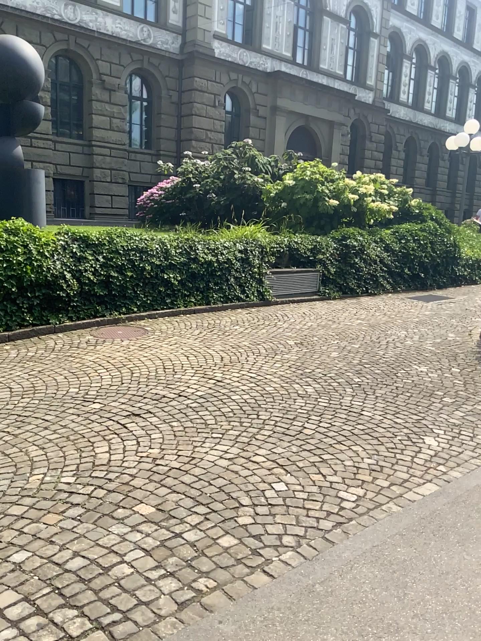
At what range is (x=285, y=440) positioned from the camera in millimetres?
3811

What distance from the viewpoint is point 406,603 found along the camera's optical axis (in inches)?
83.7

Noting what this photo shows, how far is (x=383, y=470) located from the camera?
341 centimetres

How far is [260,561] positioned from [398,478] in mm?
1316

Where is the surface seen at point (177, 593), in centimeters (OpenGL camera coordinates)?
(-24, -111, -211)

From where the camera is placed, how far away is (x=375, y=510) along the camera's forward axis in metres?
2.89

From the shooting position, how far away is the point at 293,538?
8.42ft

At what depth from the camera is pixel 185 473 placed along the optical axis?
3.20 m

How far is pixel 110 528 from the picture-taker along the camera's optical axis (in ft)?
8.41

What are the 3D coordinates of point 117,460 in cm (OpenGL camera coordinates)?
(-78, -94, -340)

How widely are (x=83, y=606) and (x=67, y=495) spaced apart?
0.96 m

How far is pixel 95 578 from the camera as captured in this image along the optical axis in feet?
7.15

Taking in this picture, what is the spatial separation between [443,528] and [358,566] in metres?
0.64

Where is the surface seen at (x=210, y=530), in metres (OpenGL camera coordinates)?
(-0.14, -1.05, -2.58)

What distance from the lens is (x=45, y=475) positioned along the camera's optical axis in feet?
10.4
